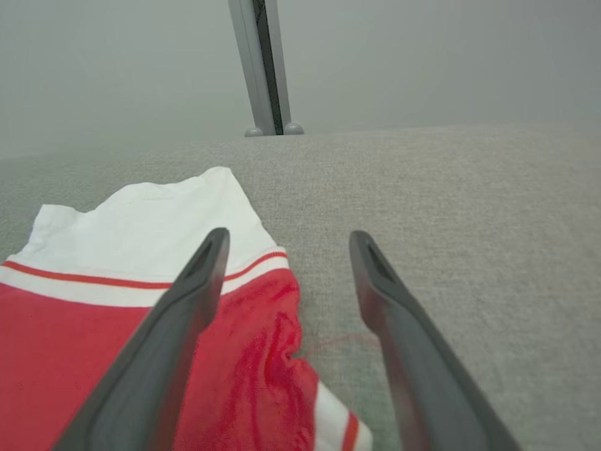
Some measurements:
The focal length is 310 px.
Input: how far is it pixel [186, 34] to pixel [102, 304]
Report lengths in centimeters. A rough figure will do. Just the number.
Output: 50
Input: Find the depth of pixel [555, 372]. Report lengths in centimeters. A rough figure will do. Just the number.
Output: 11
Input: Does the white sleeve located at [157, 225] lie beyond 45 cm of the camera?
Output: No.
Input: Roughly how far is pixel [555, 372] from the white sleeve located at [157, 225] in the actual scene, in centimeters? A rough figure will do. Just the number.
Output: 20
Input: the depth at pixel [434, 165], in centimeters? A rough figure will do. Just the number.
Output: 22
Input: In this picture, how far from the camera is pixel [102, 304], in centimeters? A rough figure will do. Just the number.
Output: 14
Input: How far from the camera would you say pixel [312, 94] is, in centimeters? A rough figure will do. Just the number.
Output: 55
Input: Pixel [186, 34]: how much farther than pixel [503, 259], in centimeters? A rough figure will do. Just the number.
Output: 34
